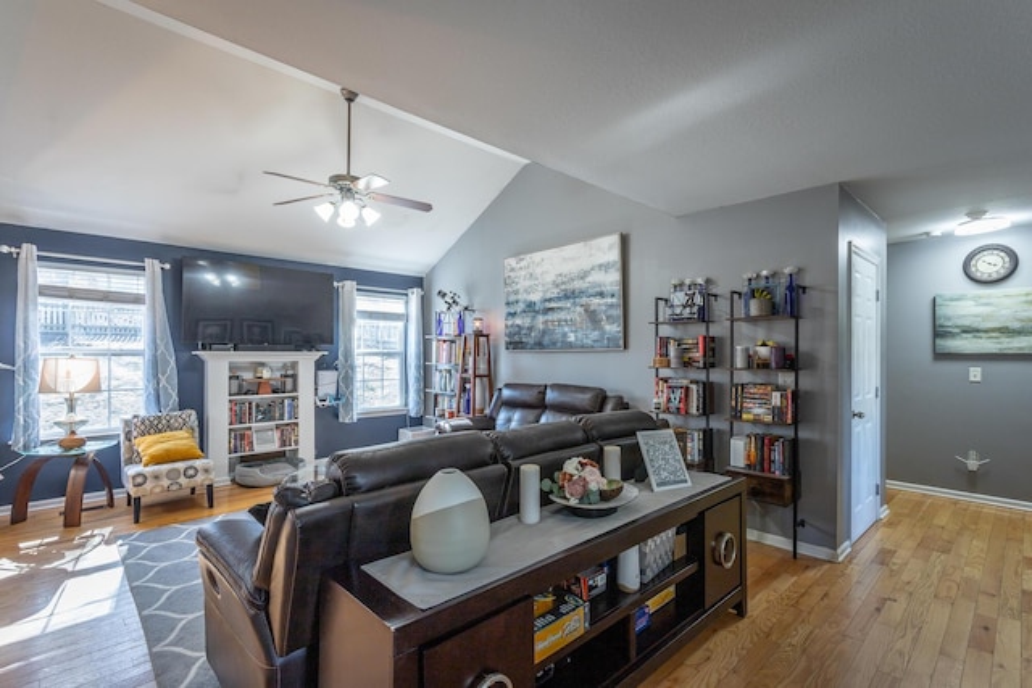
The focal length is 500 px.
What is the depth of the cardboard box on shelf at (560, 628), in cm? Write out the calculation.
Edge pixels: (532, 647), (587, 603)
Actual span: about 24.2 cm
Apparent span = sqrt((587 - 532)^2 + (647 - 603)^2) = 70 px
Distance = focal length * actual span / apparent span = 500 * 24.2 / 70 = 172.9 cm
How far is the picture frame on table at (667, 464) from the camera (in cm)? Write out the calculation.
Edge pixels: (654, 430), (672, 489)
Actual span: about 30.2 cm
Apparent span = sqrt((672 - 654)^2 + (489 - 430)^2) = 62 px
Distance = focal length * actual span / apparent span = 500 * 30.2 / 62 = 243.5 cm
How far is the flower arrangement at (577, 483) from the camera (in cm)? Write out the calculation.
Edge pixels: (555, 473), (620, 493)
Actual span: about 27.3 cm
Apparent span = sqrt((620 - 555)^2 + (493 - 473)^2) = 68 px
Distance = focal length * actual span / apparent span = 500 * 27.3 / 68 = 200.7 cm
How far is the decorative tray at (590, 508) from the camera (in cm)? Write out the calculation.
Edge pixels: (553, 503), (638, 488)
Actual span: about 33.7 cm
Apparent span = sqrt((638 - 553)^2 + (503 - 488)^2) = 86 px
Distance = focal length * actual span / apparent span = 500 * 33.7 / 86 = 195.9 cm
